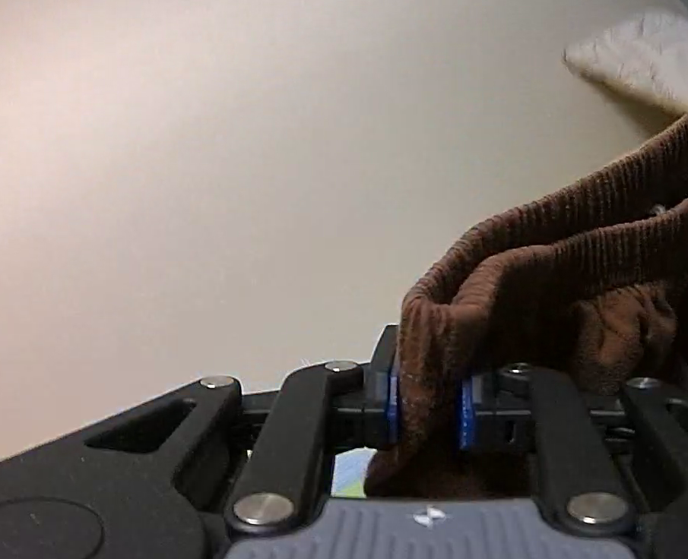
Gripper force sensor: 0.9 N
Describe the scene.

A black robotic gripper with blue finger pads is pinching a piece of brown fabric with a ribbed edge. Behind it is a plain, pale surface, and something whitish is partly visible at the upper right.

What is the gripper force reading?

0.9 N

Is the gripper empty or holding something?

The gripper is holding something, with fabric pinched between its two fingers.

Find the depth of the point at (647, 61). (Unit: inches) Just the number.

48.9

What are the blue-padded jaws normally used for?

Gripping and holding objects.

